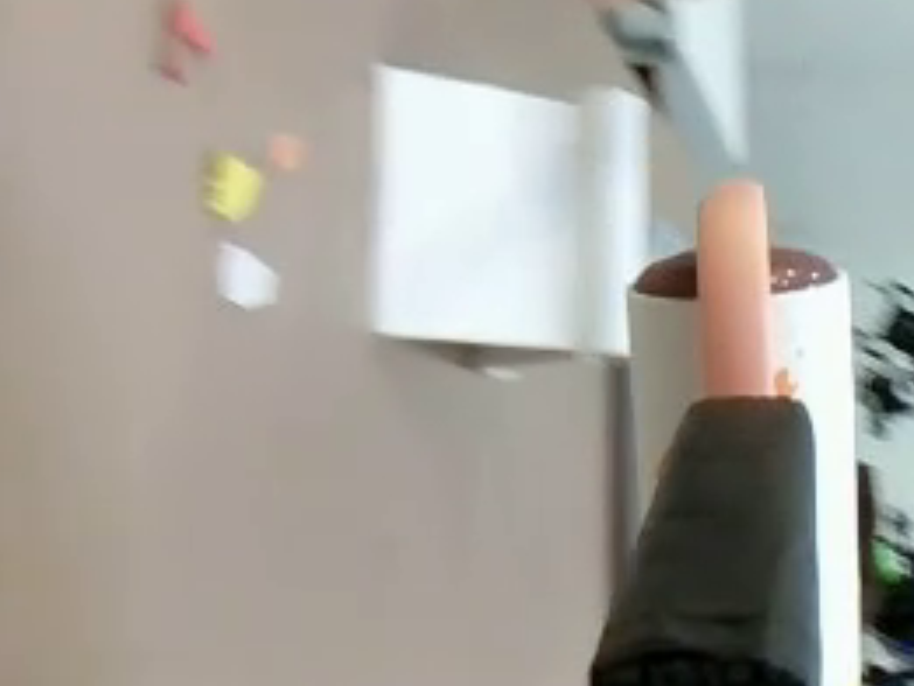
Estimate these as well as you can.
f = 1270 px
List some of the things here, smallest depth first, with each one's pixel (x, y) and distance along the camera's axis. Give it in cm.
1. yellow block: [232, 187]; 36.2 cm
2. white paper piece: [246, 281]; 37.0 cm
3. white paper piece: [506, 218]; 49.2 cm

